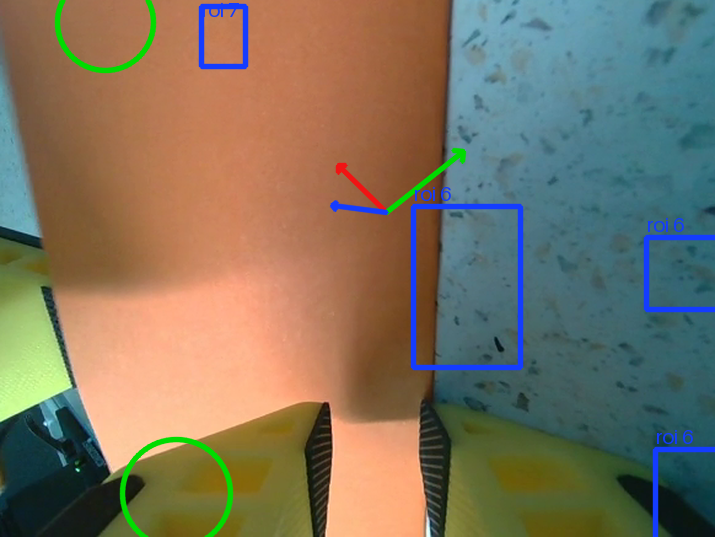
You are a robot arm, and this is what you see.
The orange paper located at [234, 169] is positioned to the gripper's left.
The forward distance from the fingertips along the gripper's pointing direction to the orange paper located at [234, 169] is 2 centimeters.
